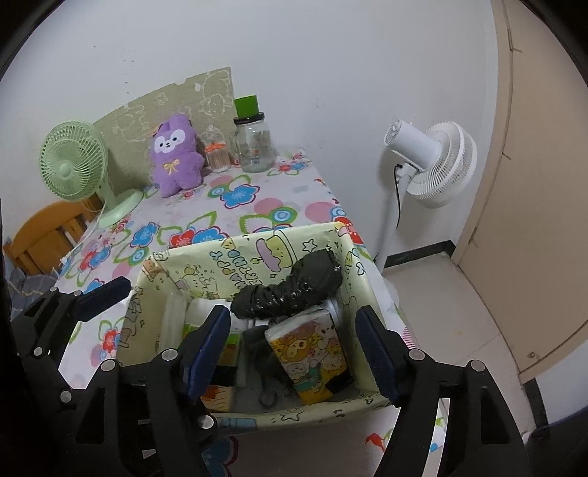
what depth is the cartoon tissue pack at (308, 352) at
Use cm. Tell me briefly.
Maybe 15.6 centimetres.
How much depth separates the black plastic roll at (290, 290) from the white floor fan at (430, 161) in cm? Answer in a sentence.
That's about 32.8 centimetres.
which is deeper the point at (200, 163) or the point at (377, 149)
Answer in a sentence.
I'd go with the point at (377, 149).
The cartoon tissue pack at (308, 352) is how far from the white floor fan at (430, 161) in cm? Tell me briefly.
Roughly 61.7 centimetres.
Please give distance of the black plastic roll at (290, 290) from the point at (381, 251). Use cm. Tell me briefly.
Just about 84.1 centimetres.
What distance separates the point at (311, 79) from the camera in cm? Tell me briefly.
Looks like 49.7 centimetres.
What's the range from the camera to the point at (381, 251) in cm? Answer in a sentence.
Its depth is about 93.2 centimetres.
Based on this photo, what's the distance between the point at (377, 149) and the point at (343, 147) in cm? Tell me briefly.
About 13.0 centimetres.
